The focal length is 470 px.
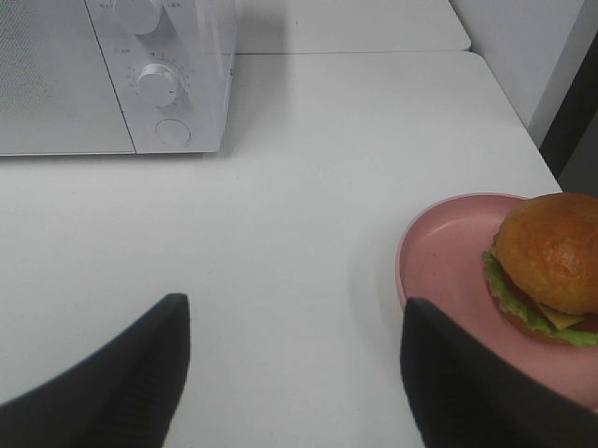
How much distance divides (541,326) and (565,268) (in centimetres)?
6.5

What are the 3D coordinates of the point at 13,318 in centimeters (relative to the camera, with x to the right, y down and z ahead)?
(-24.4, 9.5, 40.4)

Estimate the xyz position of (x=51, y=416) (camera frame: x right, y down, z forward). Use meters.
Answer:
(-0.034, 0.029, 0.064)

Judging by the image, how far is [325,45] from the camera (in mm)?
701

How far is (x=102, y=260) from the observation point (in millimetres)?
440

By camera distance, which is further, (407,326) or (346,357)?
(346,357)

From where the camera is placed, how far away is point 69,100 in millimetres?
466

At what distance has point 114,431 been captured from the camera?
7.1 centimetres

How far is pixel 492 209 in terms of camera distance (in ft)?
1.492

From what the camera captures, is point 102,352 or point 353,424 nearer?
point 102,352

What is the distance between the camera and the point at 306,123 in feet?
1.890

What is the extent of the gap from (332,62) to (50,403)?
0.651 m

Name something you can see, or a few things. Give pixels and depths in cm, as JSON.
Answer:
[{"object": "pink plate", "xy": [440, 252], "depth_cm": 43.6}, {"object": "burger", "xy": [548, 265], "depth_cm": 33.1}]

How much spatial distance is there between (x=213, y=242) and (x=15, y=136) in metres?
0.243

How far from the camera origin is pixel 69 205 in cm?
49.0

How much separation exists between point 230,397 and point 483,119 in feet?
1.420

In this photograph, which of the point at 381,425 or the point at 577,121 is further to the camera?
the point at 577,121

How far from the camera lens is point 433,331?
3.88 inches
